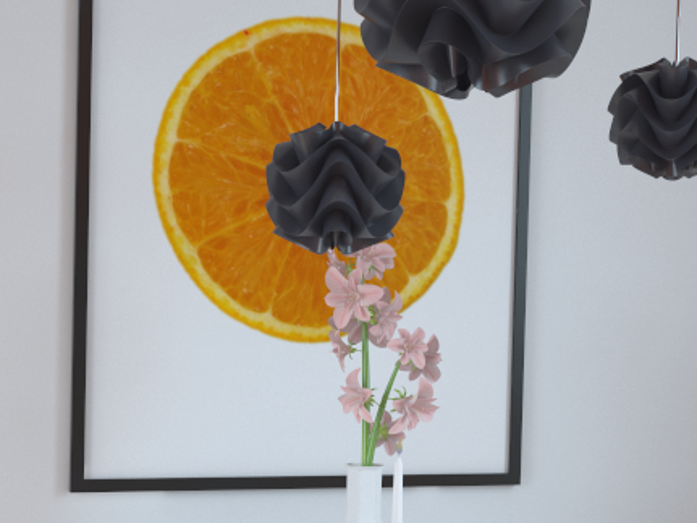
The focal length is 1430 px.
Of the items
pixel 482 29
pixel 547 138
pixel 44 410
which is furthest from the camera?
pixel 547 138

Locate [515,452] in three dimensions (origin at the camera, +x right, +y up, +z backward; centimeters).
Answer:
(30, -34, -255)

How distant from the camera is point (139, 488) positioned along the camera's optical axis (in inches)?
91.6

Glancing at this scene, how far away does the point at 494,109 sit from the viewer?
8.42ft

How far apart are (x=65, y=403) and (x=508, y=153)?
891mm

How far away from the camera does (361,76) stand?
2.48 metres

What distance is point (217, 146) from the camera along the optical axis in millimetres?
2395

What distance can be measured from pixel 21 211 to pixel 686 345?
4.08 feet

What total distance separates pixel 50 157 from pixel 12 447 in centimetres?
46

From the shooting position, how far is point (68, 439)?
2.31 metres

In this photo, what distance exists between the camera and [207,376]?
2377 millimetres

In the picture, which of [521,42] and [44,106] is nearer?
[521,42]

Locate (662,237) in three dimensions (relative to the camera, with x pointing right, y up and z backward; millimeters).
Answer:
(588, 45, -2682)

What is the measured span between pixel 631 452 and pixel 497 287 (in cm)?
42

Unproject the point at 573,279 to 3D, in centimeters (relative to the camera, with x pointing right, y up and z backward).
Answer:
(41, -3, -262)

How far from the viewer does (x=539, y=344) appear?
2.59m

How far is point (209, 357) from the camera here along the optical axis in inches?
93.6

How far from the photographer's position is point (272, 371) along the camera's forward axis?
2413 millimetres

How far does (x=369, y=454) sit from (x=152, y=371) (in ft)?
1.54

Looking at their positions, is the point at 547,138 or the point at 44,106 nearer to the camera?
the point at 44,106

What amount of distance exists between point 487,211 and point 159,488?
2.47 feet

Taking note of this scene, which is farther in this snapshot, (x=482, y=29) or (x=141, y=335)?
(x=141, y=335)

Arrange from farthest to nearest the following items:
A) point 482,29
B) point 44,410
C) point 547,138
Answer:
point 547,138, point 44,410, point 482,29
